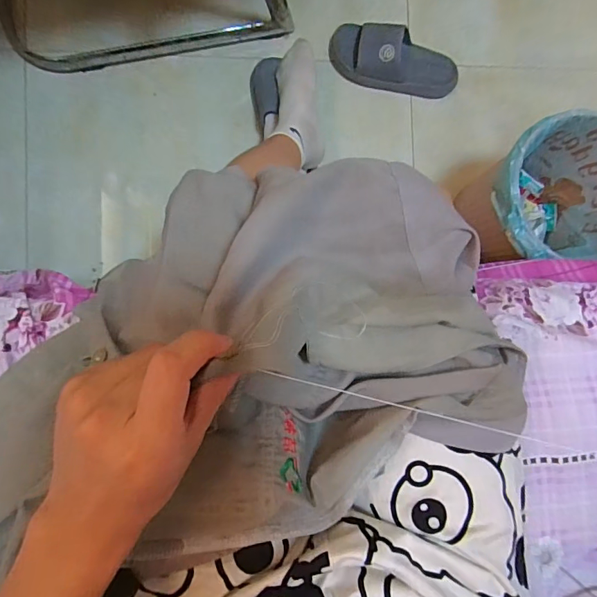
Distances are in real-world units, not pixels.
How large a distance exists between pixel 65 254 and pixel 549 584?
3.083 ft

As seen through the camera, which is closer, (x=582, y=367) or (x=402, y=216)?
(x=402, y=216)

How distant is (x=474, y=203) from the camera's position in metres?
0.866

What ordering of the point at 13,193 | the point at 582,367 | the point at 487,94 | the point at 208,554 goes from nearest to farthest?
the point at 208,554 → the point at 582,367 → the point at 13,193 → the point at 487,94

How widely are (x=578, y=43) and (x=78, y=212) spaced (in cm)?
112.4

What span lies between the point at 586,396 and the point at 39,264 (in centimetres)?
93.5

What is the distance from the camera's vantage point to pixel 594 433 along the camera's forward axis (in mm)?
475

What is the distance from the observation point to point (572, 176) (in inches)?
32.27

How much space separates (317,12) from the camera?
868 mm

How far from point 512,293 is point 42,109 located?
899mm

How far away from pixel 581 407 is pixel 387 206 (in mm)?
331

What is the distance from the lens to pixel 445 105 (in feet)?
3.105

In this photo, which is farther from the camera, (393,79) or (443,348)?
(393,79)

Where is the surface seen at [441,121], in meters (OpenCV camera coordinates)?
(0.313, -0.387, 0.945)

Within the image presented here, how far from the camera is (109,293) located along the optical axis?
1.396 feet

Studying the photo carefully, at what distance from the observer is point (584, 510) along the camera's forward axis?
1.566 ft

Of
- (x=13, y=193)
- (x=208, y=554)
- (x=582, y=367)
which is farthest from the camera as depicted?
(x=13, y=193)

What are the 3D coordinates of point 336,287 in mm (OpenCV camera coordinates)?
(28, -8, 319)

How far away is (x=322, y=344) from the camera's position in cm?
32.5

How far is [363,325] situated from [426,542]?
17.6cm

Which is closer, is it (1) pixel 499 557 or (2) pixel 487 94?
(1) pixel 499 557

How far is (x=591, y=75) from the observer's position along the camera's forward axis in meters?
0.981

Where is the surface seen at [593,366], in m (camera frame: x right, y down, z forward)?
(0.332, 0.077, 0.486)
